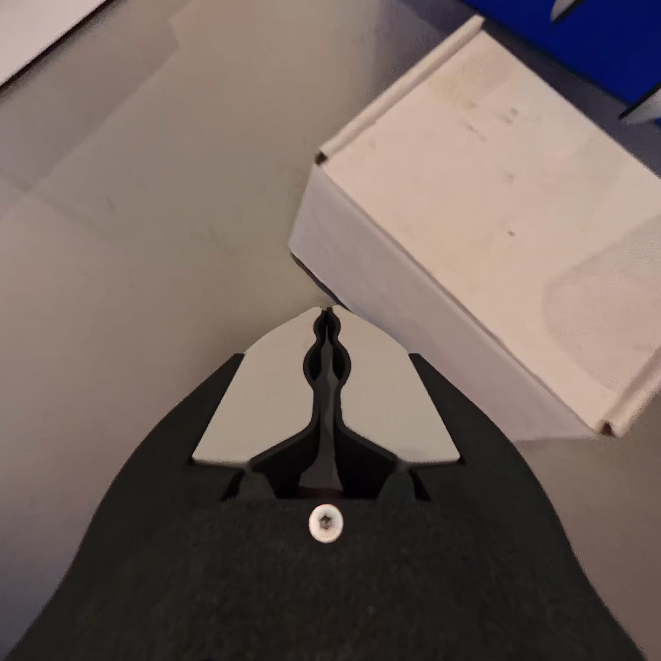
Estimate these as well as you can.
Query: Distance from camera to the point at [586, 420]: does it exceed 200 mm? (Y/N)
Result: N.
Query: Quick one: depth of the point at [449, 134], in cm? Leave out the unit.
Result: 11.6
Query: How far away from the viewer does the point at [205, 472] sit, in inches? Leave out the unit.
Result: 2.4
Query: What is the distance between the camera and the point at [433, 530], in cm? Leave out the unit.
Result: 4.8
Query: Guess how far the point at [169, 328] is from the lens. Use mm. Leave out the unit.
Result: 153
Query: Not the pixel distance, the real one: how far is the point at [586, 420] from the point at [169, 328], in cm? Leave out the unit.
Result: 19.1
